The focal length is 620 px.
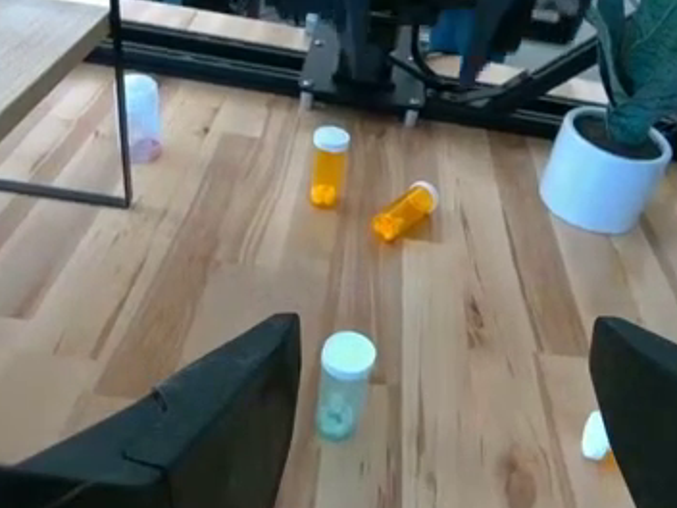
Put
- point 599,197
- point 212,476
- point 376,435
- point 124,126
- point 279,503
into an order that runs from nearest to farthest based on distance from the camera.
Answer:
point 212,476, point 279,503, point 376,435, point 124,126, point 599,197

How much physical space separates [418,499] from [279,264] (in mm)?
195

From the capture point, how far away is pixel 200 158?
0.544 m

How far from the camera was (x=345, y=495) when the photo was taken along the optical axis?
32.8 cm

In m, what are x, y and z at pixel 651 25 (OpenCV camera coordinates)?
(0.225, -0.164, 0.422)

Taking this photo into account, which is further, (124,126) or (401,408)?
(124,126)

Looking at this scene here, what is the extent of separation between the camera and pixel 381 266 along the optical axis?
18.39 inches

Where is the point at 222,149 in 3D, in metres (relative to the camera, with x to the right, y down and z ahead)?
(-0.101, -0.093, 0.560)

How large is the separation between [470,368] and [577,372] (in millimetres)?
76

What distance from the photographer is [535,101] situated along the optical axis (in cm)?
67.1

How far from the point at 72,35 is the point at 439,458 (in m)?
0.312

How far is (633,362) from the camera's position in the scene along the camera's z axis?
0.088 meters

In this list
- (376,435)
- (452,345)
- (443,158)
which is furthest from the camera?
(443,158)

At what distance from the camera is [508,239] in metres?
0.512

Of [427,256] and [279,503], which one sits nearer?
[279,503]

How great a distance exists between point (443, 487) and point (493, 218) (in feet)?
0.861

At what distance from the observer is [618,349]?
0.304 feet

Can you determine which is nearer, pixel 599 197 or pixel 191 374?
pixel 191 374

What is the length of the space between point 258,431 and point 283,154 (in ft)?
1.638

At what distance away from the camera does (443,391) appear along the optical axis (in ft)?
1.263

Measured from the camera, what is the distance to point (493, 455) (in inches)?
13.93

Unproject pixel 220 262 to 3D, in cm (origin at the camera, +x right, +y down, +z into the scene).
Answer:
(-8.2, 0.6, 45.1)

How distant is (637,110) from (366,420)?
1.077 ft
